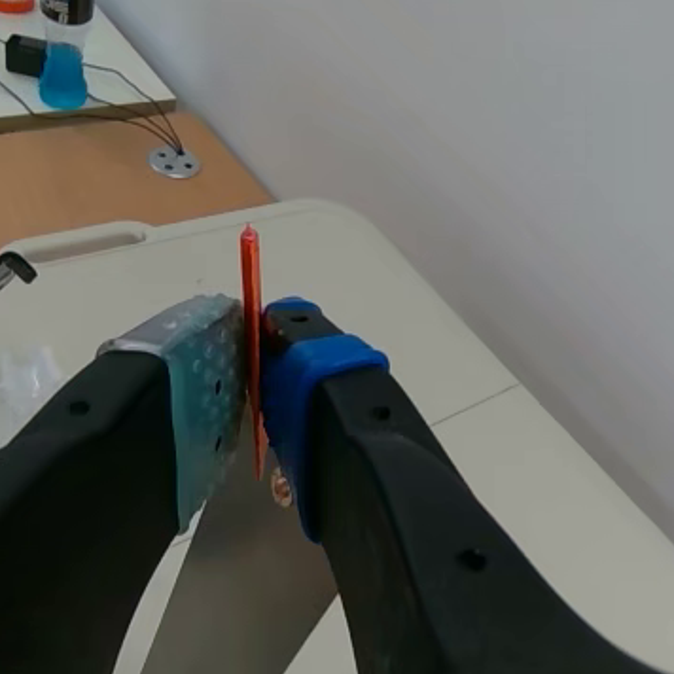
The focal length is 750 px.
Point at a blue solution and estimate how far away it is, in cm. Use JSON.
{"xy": [61, 86], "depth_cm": 107.8}
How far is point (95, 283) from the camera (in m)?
0.580
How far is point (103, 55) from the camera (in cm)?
121.5
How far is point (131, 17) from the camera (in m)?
1.284
